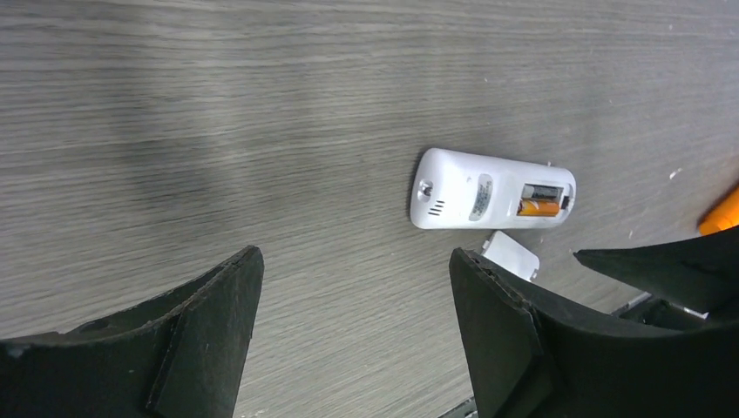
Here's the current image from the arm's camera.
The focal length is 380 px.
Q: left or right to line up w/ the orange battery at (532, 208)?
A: right
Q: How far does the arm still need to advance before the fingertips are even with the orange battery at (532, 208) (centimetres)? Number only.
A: 7.6
